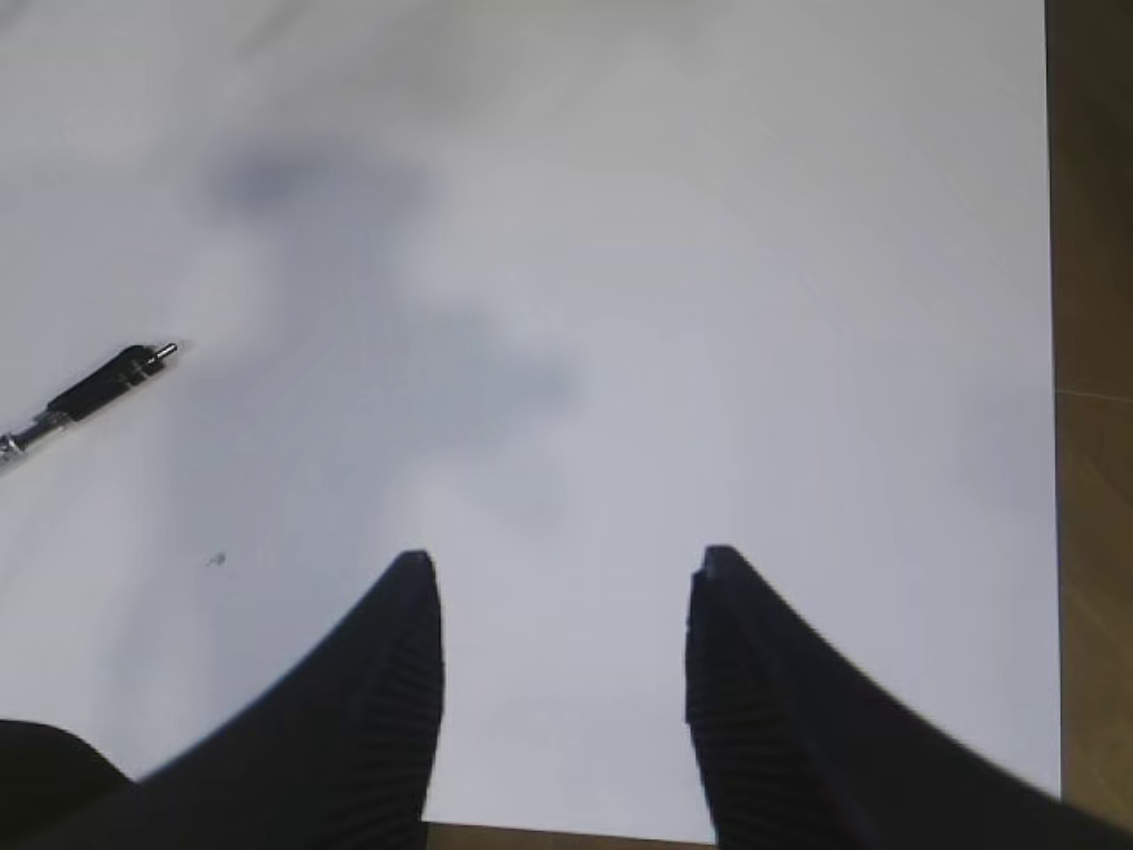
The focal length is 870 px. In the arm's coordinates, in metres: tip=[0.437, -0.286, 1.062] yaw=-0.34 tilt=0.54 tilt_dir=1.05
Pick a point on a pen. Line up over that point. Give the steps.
Pen: at (138, 362)
Going straight down, the gripper lands at: (487, 513)
Error right in the picture ≈ -0.151 m
Error up in the picture ≈ 0.069 m
Picture right, in the arm's axes = (cos(yaw), sin(yaw)) = (cos(-0.34), sin(-0.34)) = (0.943, -0.333)
Picture up, in the arm's axes = (-sin(yaw), cos(yaw)) = (0.333, 0.943)
Move = error right × picture right + error up × picture up = -0.151 × (0.943, -0.333) + 0.069 × (0.333, 0.943) = (-0.119, 0.115) m
Goal = tip + move = (0.437, -0.286) + (-0.119, 0.115) = (0.318, -0.171) m
Length of the move = √((-0.119)² + 0.115²) = 0.165 m
Lined up before the move (within 0.02 m)? 0.165 ≥ 0.02, so no
